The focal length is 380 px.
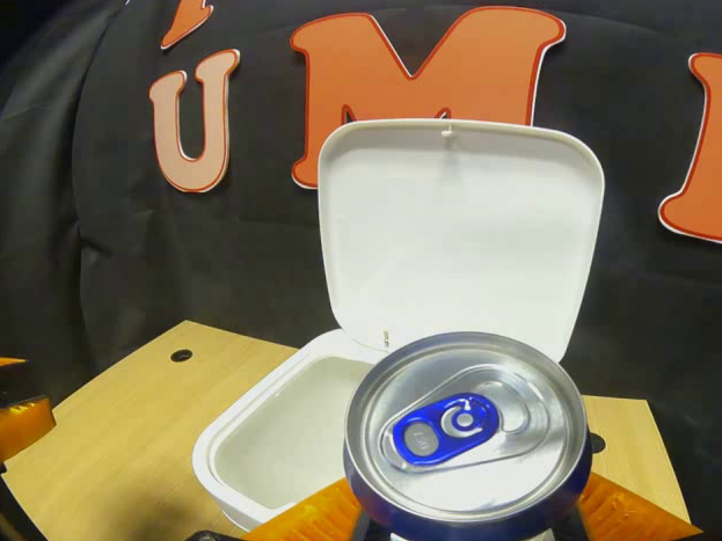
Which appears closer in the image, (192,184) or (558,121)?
(558,121)

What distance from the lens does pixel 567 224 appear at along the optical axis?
20.3cm

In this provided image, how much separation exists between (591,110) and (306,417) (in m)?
0.47

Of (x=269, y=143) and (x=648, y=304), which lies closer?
(x=648, y=304)

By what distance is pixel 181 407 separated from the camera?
24.36 inches

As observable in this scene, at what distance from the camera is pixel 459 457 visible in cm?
7.9

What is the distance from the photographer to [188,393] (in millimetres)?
664

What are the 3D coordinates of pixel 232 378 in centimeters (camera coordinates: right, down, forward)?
(-27.9, 23.8, 71.5)

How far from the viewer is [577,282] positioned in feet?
0.69

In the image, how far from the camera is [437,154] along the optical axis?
227 millimetres

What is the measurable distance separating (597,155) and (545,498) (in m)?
0.45

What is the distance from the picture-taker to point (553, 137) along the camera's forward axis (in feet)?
0.61

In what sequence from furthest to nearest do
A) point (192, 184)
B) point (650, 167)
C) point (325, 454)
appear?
point (192, 184), point (650, 167), point (325, 454)

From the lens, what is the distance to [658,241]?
0.37m

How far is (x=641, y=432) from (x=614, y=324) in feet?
0.81

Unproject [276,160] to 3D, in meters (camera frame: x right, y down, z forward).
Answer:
(-0.148, -0.203, 0.581)

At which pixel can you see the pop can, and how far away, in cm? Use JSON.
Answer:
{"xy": [467, 437], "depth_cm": 8.1}
